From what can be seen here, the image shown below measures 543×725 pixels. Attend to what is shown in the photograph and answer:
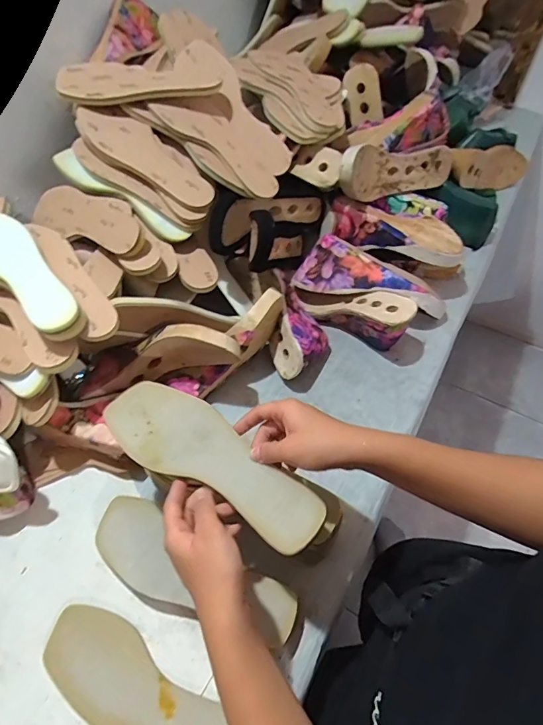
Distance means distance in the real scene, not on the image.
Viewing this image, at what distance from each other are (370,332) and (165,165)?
38.0 centimetres

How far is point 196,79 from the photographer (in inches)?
25.66

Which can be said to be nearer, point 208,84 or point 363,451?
point 363,451

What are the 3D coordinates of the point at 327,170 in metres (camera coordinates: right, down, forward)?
(0.089, -0.305, 0.685)

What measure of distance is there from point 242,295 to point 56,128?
401 millimetres

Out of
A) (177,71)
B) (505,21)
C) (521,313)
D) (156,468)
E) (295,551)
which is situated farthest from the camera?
(521,313)

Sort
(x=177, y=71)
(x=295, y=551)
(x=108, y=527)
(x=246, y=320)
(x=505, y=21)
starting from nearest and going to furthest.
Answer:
1. (x=295, y=551)
2. (x=108, y=527)
3. (x=246, y=320)
4. (x=177, y=71)
5. (x=505, y=21)

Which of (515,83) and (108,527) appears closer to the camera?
(108,527)

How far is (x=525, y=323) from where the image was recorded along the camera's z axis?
157.9 centimetres

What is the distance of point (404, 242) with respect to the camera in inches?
26.12

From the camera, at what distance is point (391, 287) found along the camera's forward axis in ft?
2.130

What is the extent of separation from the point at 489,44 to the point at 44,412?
119.2cm

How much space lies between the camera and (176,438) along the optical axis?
43.5 cm

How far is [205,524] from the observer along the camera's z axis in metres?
0.357

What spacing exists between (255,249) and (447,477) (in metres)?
0.388

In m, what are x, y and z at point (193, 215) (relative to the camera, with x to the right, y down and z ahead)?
(-0.109, -0.206, 0.602)

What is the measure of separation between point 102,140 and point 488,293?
1.307 metres

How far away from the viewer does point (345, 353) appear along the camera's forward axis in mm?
683

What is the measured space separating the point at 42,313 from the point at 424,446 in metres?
0.415

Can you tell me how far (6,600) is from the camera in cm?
50.3

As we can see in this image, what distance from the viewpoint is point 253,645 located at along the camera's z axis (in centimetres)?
30.9

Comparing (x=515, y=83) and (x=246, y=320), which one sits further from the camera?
(x=515, y=83)

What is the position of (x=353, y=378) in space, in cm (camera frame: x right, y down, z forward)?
(12.5, 2.5, 65.4)
